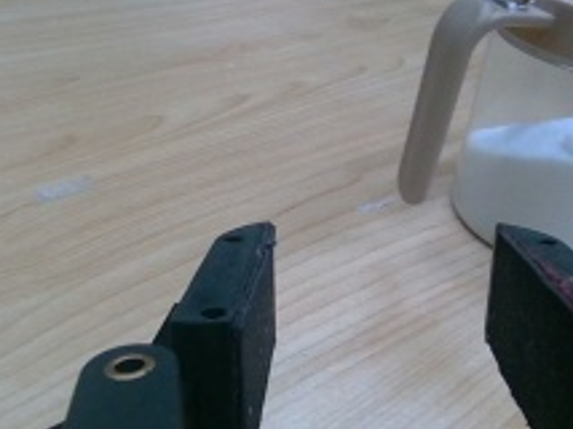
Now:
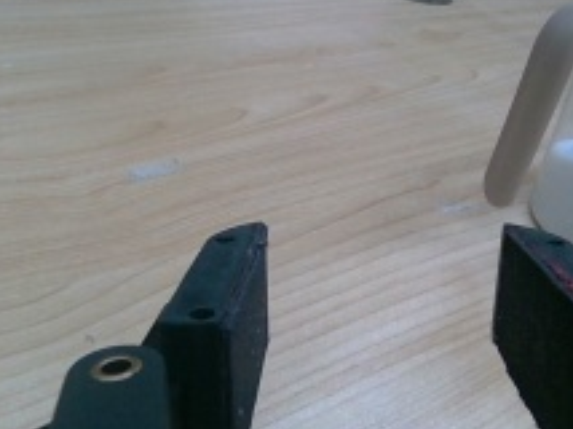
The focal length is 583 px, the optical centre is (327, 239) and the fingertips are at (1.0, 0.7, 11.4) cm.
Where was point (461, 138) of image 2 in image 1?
[385, 130]
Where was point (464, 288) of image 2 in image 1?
[385, 288]
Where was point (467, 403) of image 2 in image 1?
[397, 401]
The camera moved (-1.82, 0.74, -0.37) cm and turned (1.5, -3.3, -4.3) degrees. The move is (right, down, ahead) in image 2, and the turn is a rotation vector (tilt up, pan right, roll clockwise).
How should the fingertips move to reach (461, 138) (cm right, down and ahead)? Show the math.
Same point in image 1: (385, 130)
Lens distortion: small
Without the rotation = (385, 130) rotated by (-1.5, 3.3, 4.3) degrees = (426, 151)
Parallax in x = 426 - 461 = -35 px
Pixels from centre = 426 - 327 = 99 px
Depth = (focal length × move right - pixels from centre × move ahead) / parallax = (583 × (-1.82) - 99 × (-0.37)) / (-35) = (-1061.06 - (-36.63)) / (-35) = -1024.43 / (-35) = 29.3 cm
Right of the camera = (x - centre x) × depth / focal length = (461 - 327) × 29.3 / 583 = 6.7 cm
Down from the camera = (y - centre y) × depth / focal length = (138 - 239) × 29.3 / 583 = -5.1 cm
From the fingertips = (right, down, depth) - fingertips = (6.7, -5.1, 29.3) - (1.0, 0.7, 11.4) = (5.7, -5.8, 17.9) cm
Between the fingers? no
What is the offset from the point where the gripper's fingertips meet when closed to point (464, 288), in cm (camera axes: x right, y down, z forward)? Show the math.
Same point in image 1: (385, 288)
Lens distortion: small
Without the rotation = (385, 288) rotated by (-1.5, 3.3, 4.3) degrees = (415, 309)
Parallax in x = 415 - 464 = -49 px
Pixels from centre = 415 - 327 = 88 px
Depth = (focal length × move right - pixels from centre × move ahead) / parallax = (583 × (-1.82) - 88 × (-0.37)) / (-49) = (-1061.06 - (-32.56)) / (-49) = -1028.5 / (-49) = 21.0 cm
Right of the camera = (x - centre x) × depth / focal length = (464 - 327) × 21.0 / 583 = 4.9 cm
Down from the camera = (y - centre y) × depth / focal length = (288 - 239) × 21.0 / 583 = 1.8 cm
From the fingertips = (right, down, depth) - fingertips = (4.9, 1.8, 21.0) - (1.0, 0.7, 11.4) = (3.9, 1.1, 9.6) cm
Between the fingers? no
